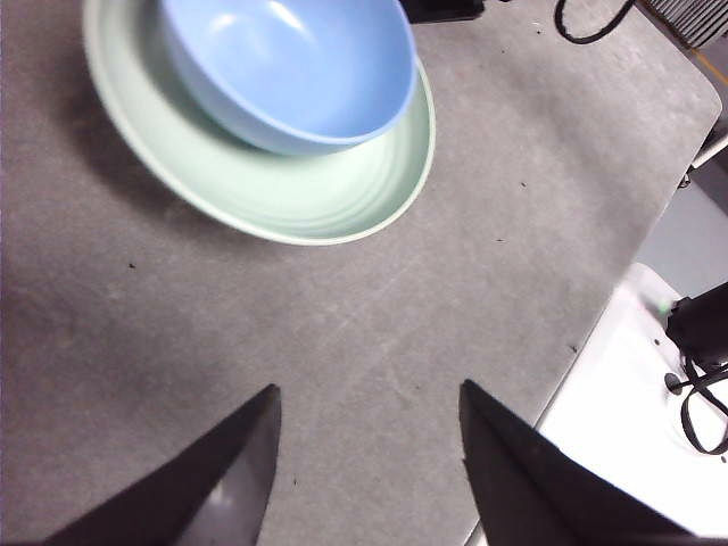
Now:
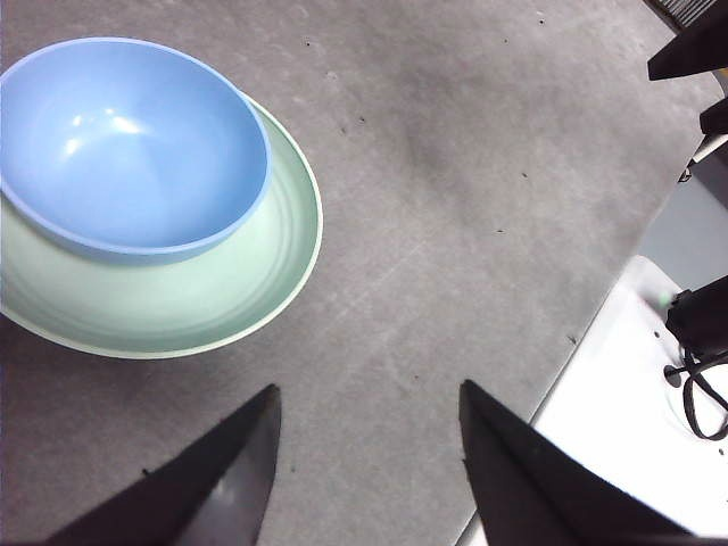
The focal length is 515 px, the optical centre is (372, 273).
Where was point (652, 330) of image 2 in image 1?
[652, 338]
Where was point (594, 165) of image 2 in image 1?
[592, 174]
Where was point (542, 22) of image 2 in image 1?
[538, 32]
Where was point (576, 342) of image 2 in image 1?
[576, 351]
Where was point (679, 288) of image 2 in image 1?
[679, 295]
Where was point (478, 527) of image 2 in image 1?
[480, 535]
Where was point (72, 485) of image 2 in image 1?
[73, 499]
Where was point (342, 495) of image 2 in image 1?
[344, 507]
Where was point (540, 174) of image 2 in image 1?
[539, 183]
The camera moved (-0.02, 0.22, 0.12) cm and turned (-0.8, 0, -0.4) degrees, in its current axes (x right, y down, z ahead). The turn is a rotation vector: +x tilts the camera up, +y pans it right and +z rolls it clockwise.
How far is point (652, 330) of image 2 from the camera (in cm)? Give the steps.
Same point in image 1: (652, 338)
Lens distortion: small
With the camera's turn undone = (652, 338) rotated by (0.8, 0, 0.4) degrees = (651, 333)
Parallax in y = 333 - 330 = 3 px, too small to triangulate
Estimated depth ≈ 46.7 cm
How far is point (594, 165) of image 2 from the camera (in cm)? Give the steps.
Same point in image 1: (592, 174)
Lens distortion: small
With the camera's turn undone = (592, 174) rotated by (0.8, 0, 0.4) degrees = (593, 168)
Parallax in y = 168 - 165 = 3 px, too small to triangulate
Estimated depth ≈ 54.1 cm
